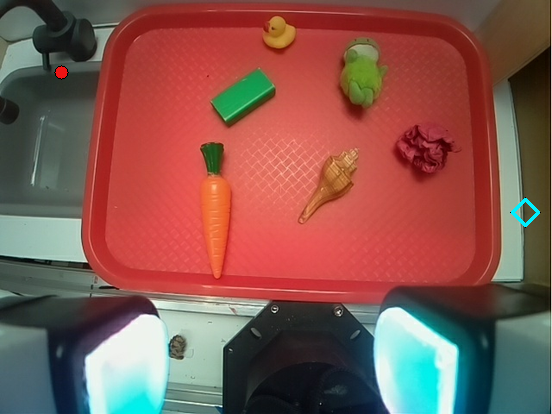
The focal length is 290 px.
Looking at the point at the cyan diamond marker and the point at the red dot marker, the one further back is the point at the red dot marker.
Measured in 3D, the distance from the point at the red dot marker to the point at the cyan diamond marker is 51.3cm.
